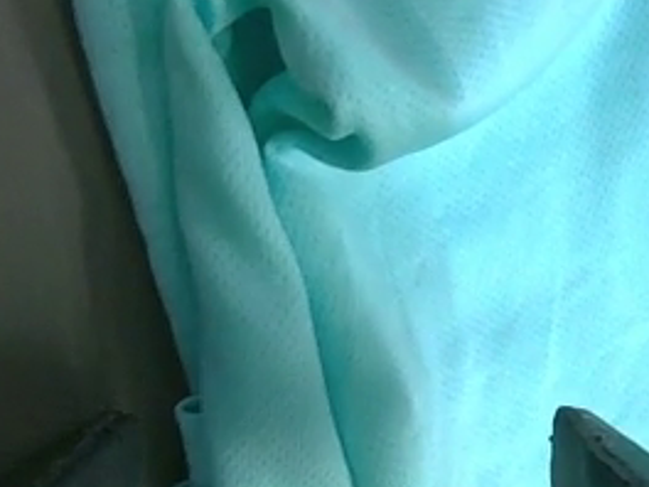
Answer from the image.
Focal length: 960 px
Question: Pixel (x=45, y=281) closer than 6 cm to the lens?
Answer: no

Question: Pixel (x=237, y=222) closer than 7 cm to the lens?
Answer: no

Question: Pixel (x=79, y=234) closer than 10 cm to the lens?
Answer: no

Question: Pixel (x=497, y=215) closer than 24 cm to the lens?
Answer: yes

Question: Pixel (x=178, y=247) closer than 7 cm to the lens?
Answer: no

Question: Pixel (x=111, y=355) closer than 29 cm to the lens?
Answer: yes

